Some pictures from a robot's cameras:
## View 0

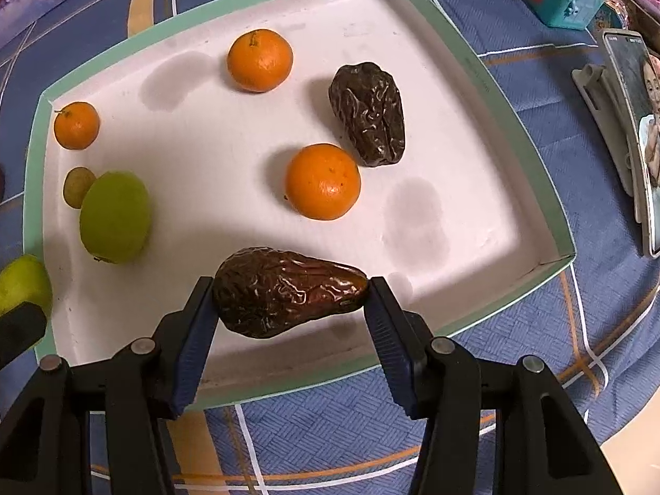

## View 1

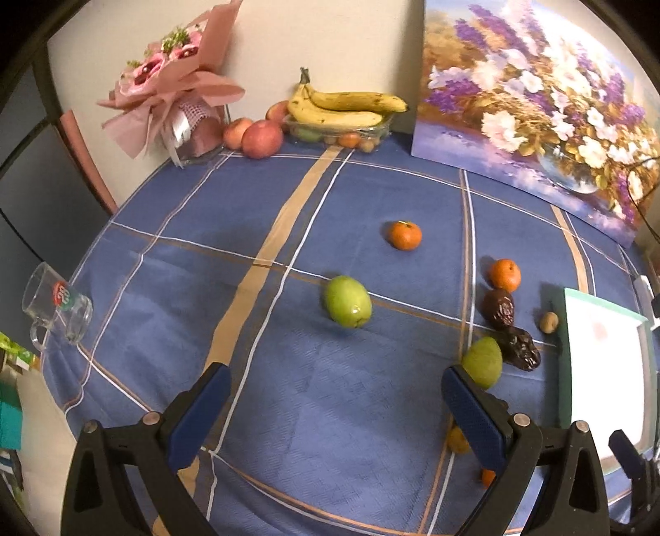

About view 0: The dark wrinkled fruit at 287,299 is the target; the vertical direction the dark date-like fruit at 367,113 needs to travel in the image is down.
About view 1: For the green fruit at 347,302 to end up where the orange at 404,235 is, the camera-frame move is 6.4cm right, 6.9cm up and 4.8cm forward.
